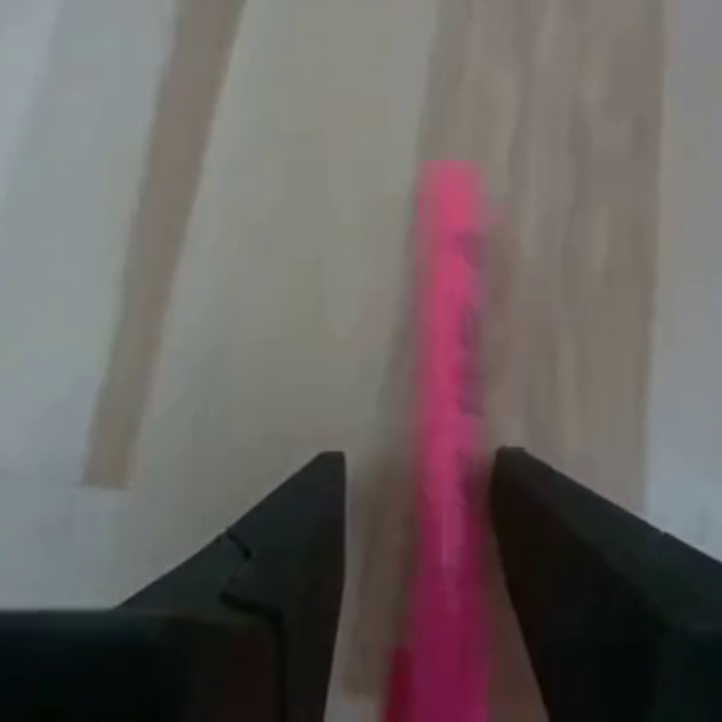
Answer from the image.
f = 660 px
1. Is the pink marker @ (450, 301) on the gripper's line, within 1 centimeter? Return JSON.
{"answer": false}
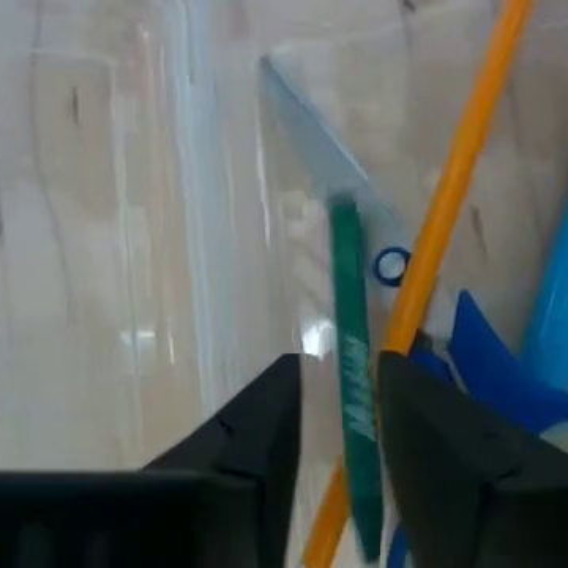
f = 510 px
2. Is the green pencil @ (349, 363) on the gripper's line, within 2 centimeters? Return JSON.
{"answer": true}
